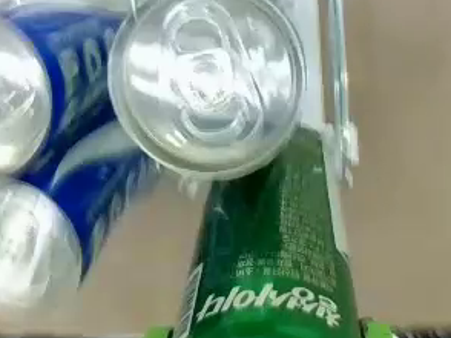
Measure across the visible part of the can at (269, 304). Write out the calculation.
Actual size: about 4.2 cm
Opposite edges: (182, 315), (352, 295)
Size in the image = sqrt((352 - 182)^2 + (315 - 295)^2) = 171 px
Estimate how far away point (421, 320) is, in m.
0.352
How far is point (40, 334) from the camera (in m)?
0.366
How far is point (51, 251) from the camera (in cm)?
16.7
